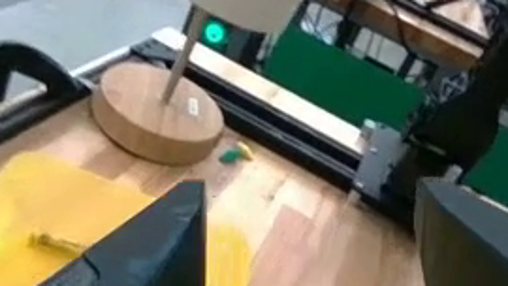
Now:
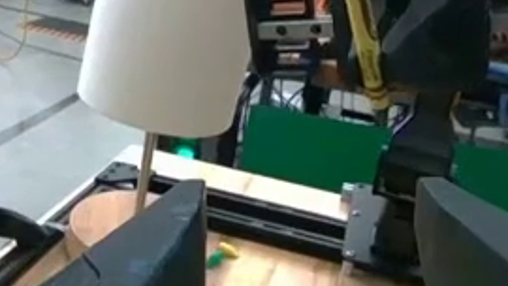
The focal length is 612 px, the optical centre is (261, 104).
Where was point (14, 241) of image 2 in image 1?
[43, 86]
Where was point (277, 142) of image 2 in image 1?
[303, 65]
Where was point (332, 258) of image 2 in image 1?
[341, 185]
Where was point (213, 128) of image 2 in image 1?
[268, 25]
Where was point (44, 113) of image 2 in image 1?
out of view
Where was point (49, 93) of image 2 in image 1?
out of view
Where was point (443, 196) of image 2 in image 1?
on the gripper
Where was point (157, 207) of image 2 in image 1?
on the gripper
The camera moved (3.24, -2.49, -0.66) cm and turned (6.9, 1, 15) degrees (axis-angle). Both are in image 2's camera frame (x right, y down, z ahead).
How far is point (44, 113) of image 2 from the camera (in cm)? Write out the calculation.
Match in image 1: out of view, so can't triangulate
Depth by eye ≈ 330.2 cm
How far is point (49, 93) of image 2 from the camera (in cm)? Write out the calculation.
Match in image 1: out of view, so can't triangulate
Depth by eye ≈ 363.5 cm
